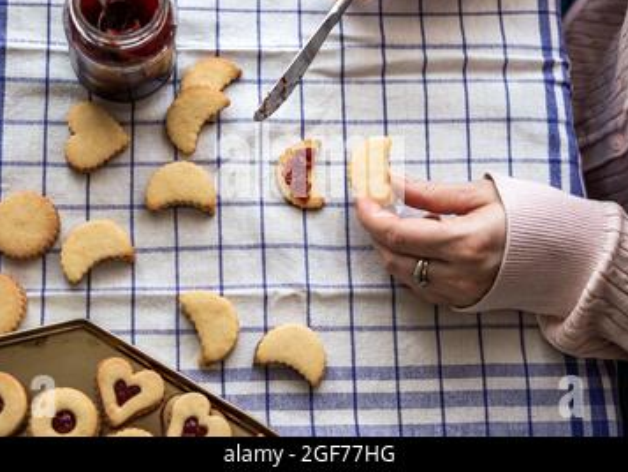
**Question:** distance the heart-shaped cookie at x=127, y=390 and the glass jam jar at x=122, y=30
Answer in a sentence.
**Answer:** The distance of the heart-shaped cookie at x=127, y=390 from the glass jam jar at x=122, y=30 is about 249 millimetres.

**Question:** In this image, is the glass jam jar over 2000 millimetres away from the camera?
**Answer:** No.

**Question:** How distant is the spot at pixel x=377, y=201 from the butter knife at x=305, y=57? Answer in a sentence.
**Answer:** As the crow flies, the butter knife at x=305, y=57 to the spot at pixel x=377, y=201 is 118 millimetres.

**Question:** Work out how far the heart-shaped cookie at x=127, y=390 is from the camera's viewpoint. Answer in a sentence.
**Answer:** The z-distance from the camera to the heart-shaped cookie at x=127, y=390 is 968 millimetres.

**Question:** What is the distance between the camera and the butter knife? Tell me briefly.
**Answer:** The depth of the butter knife is 1028 millimetres.

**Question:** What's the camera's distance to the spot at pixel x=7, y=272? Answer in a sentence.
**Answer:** The spot at pixel x=7, y=272 lies at roughly 999 millimetres from the camera.

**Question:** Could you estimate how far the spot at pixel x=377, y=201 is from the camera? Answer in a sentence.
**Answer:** The z-distance from the camera to the spot at pixel x=377, y=201 is 1020 millimetres.

